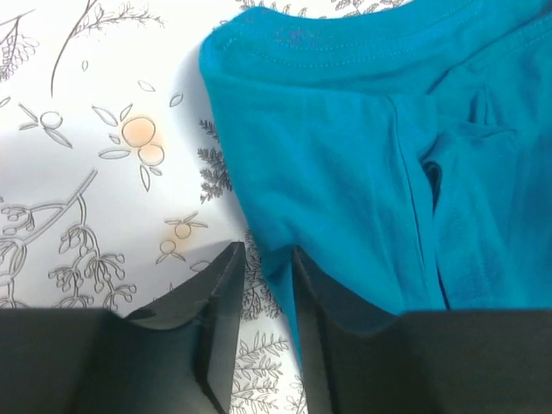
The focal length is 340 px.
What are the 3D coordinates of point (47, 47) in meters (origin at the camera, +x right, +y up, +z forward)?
(-0.082, 0.057, 0.120)

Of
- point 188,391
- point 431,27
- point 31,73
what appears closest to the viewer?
point 188,391

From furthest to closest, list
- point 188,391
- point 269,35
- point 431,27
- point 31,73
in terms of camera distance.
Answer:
point 431,27
point 269,35
point 31,73
point 188,391

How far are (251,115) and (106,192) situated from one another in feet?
0.21

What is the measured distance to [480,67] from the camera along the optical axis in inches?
7.17

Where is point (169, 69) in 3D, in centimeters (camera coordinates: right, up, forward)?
(-4.2, 5.5, 13.5)

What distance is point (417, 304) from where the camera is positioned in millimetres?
175

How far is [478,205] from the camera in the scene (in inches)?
7.26

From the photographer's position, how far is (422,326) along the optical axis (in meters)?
0.03

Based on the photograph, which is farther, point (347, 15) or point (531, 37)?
point (531, 37)

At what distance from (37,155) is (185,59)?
66mm

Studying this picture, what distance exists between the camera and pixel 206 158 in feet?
0.47

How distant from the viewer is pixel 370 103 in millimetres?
161

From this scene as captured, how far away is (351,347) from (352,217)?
0.12m

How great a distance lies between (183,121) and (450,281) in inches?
6.11

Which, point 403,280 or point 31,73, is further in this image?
point 403,280

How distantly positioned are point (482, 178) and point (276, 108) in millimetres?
123

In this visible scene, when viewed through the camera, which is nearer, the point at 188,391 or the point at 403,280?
the point at 188,391

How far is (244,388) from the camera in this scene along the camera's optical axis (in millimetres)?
160

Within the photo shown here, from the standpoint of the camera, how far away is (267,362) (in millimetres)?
163

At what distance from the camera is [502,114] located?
192mm

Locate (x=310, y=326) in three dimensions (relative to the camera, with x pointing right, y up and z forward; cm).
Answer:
(0.8, -2.7, 7.6)

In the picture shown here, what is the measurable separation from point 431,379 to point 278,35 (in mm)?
145
